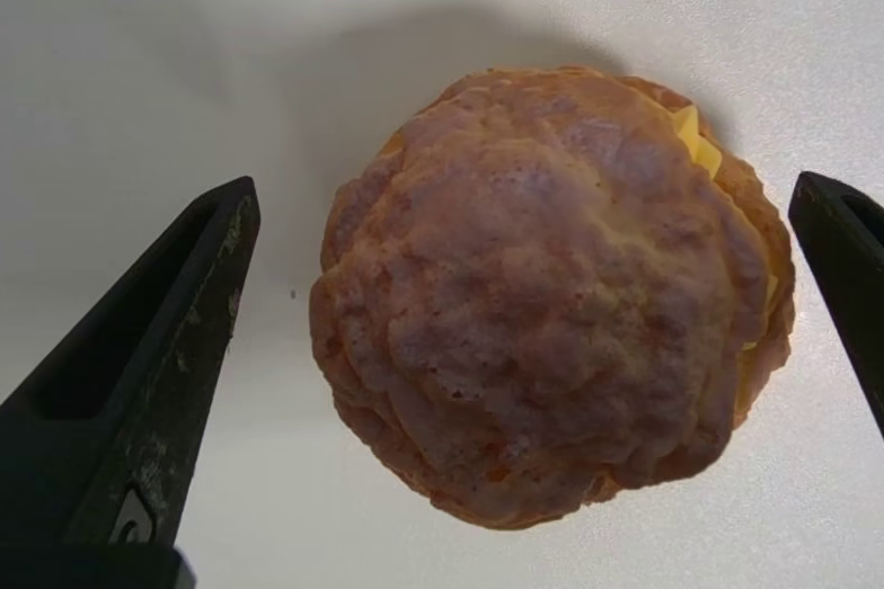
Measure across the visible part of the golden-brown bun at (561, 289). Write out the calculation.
Actual size ~ 6.0 cm
Edge pixels: (380, 459), (695, 165)
Size in the image = sqrt((695 - 380)**2 + (459 - 165)**2) = 431 px
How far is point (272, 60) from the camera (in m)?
0.14
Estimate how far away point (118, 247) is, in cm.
14.5
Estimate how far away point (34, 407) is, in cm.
7.5
